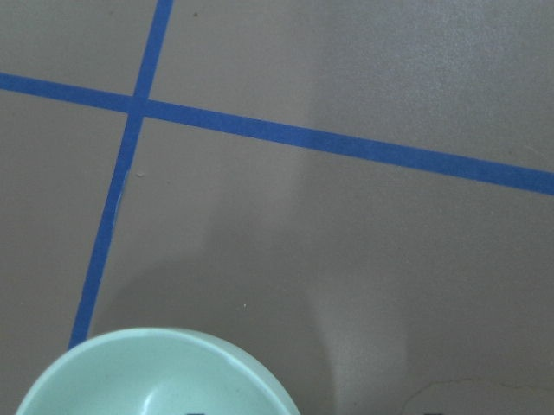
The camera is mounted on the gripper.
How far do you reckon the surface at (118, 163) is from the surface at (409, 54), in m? approximately 0.166 metres
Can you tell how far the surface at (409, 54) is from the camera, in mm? approximately 197 millimetres
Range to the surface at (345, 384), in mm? approximately 192 millimetres
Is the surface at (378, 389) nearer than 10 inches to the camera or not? yes
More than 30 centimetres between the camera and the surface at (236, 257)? no
